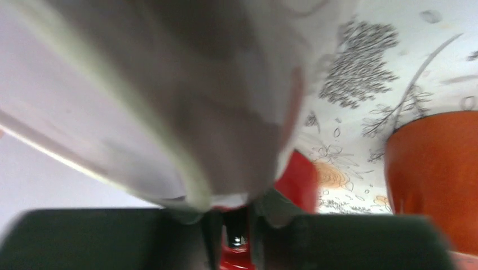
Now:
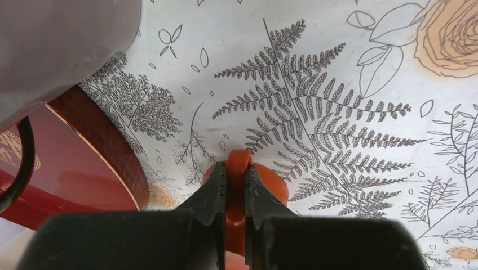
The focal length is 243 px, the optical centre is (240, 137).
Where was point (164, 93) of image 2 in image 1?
[378, 34]
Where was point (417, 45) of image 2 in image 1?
out of view
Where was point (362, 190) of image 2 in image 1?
out of view
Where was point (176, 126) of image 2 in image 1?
[384, 84]
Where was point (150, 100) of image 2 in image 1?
[349, 51]
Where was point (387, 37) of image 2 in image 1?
out of view
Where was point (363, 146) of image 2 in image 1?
out of view
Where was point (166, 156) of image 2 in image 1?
[350, 126]
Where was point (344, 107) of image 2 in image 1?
out of view
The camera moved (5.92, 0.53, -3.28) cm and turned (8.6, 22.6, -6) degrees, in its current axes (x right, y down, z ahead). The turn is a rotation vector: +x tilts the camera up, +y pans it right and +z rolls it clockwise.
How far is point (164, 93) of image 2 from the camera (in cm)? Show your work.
Same point in image 1: (378, 34)
Lens distortion: small
With the camera's turn undone = (378, 34) rotated by (-8.6, -22.6, 6) degrees = (273, 93)
Shift in x = 273 − 164 = 109 px
Pixels from centre = 273 − 240 = 33 px
Depth = (focal length × move right − pixels from centre × move ahead) / shift = (243 × 5.92 − 33 × (-3.28)) / 109 = (1438.56 − (-108.24)) / 109 = 1546.8 / 109 = 14.2 cm
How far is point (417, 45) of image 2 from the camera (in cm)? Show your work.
Same point in image 1: out of view, so can't triangulate
Depth ≈ 9.3 cm
